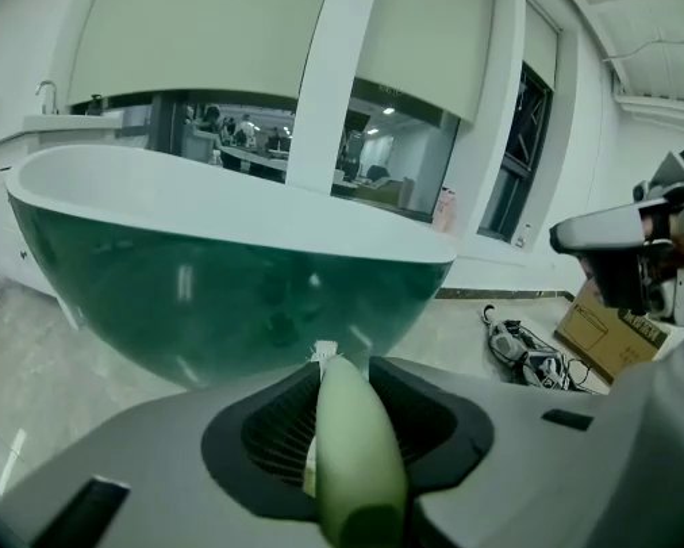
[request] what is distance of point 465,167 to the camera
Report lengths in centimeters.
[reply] 100.9 centimeters
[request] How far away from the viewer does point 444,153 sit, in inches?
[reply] 44.7 inches
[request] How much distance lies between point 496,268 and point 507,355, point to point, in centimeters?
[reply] 70.4 centimeters
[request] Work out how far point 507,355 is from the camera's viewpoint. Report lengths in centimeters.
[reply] 79.8 centimeters
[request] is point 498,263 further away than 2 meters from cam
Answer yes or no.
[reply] no
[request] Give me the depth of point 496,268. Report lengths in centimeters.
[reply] 125.3 centimeters
